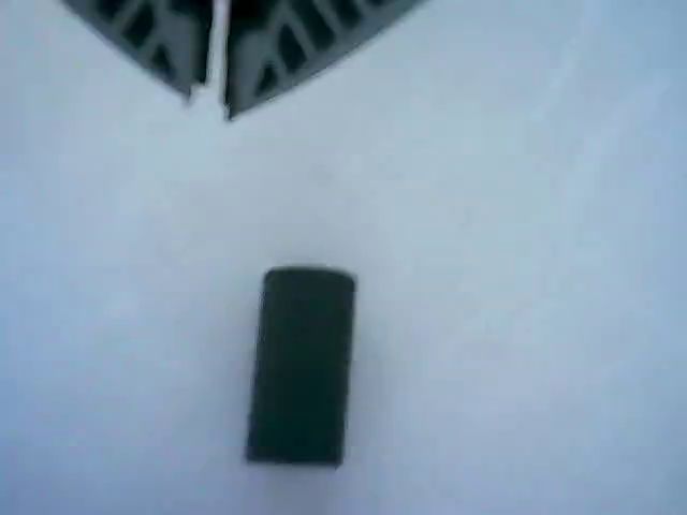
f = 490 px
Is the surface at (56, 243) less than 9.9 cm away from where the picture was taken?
no
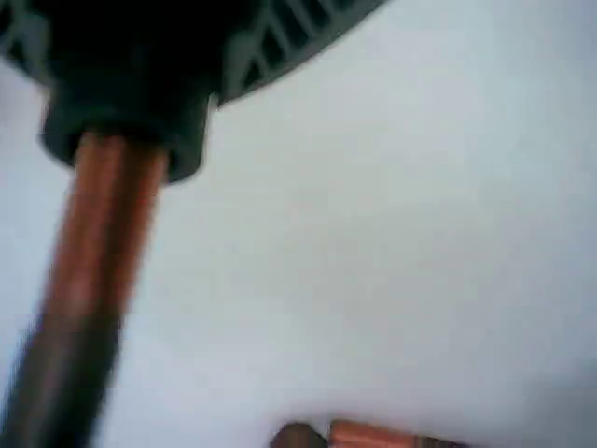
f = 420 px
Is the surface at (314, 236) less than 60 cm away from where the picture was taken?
yes
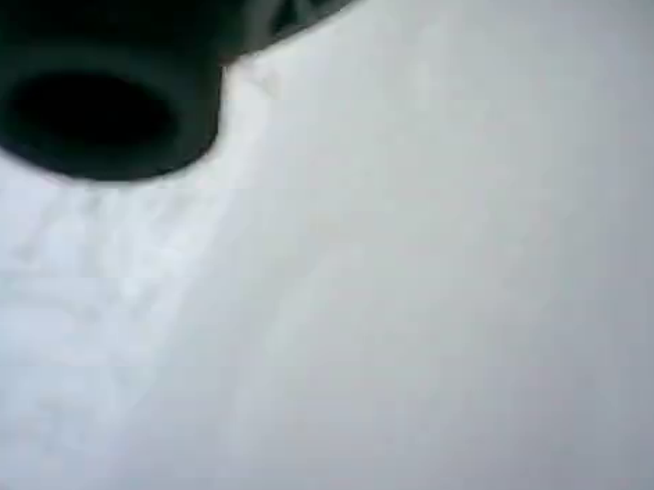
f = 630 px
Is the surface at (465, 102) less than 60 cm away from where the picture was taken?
yes
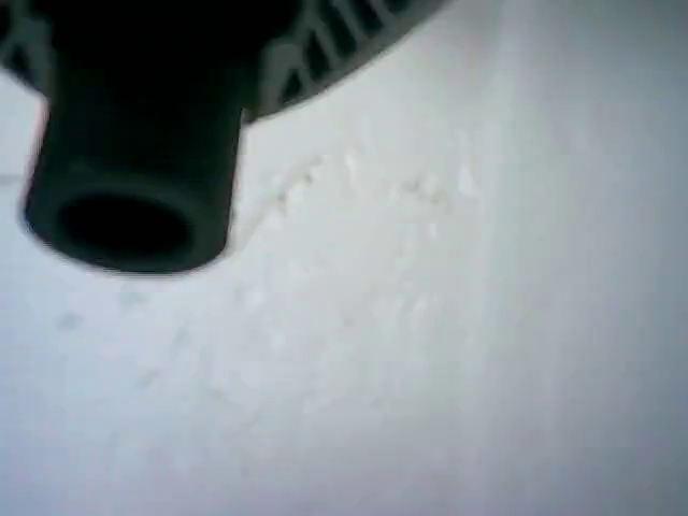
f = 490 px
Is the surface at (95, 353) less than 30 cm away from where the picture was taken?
yes
